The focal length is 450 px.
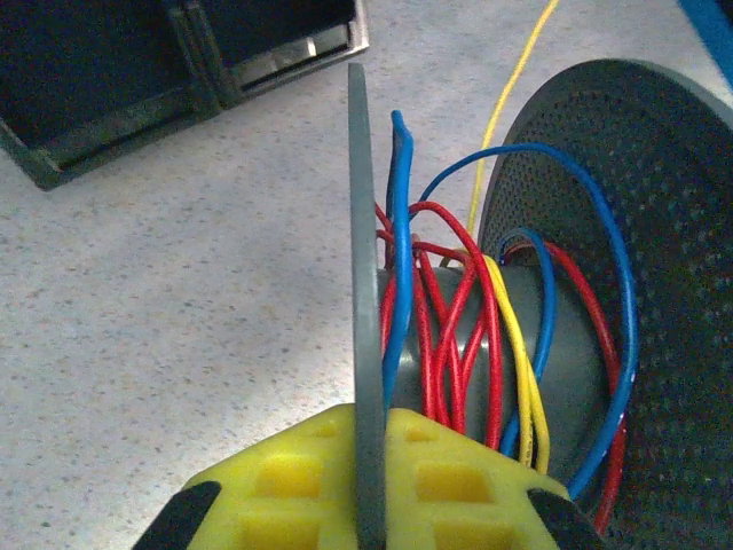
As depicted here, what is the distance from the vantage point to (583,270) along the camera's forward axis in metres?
0.132

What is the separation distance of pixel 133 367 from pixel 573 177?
0.933ft

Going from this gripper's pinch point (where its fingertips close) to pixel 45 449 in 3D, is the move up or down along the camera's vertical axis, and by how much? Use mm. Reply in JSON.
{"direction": "down", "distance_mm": 75}

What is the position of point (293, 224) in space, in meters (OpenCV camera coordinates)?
(-0.054, -0.038, 0.333)

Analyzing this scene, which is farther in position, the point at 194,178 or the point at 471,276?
the point at 194,178

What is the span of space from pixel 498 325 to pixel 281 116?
0.273 meters

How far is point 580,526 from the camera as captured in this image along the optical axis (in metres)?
0.056

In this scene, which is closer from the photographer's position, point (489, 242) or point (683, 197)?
point (683, 197)

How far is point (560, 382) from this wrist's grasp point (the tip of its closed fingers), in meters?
0.059

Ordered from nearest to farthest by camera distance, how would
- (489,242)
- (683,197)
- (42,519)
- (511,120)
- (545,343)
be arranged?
(683,197), (545,343), (489,242), (42,519), (511,120)

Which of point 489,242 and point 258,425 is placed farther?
point 258,425

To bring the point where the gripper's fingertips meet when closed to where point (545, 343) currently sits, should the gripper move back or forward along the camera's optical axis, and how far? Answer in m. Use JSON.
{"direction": "forward", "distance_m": 0.027}

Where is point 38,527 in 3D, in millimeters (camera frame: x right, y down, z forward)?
(-200, 155, 270)

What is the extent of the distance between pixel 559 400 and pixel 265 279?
241 millimetres

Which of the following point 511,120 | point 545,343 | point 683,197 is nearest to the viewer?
point 683,197

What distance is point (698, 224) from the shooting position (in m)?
0.091

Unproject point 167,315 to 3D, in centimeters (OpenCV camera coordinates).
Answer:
(-13.5, 2.8, 30.3)

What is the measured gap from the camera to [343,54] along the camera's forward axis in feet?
1.075

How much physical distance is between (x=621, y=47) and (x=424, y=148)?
0.830 ft

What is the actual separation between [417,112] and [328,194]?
107mm

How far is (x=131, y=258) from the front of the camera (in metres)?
0.300

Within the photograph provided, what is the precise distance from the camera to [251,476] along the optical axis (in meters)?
0.066

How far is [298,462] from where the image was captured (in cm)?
7.2

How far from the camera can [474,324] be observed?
12.3cm

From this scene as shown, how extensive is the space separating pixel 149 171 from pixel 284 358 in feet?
0.530

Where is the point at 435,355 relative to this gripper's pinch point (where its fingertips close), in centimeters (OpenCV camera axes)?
(1.6, -1.4, 2.0)

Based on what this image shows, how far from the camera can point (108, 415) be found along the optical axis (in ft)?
0.940
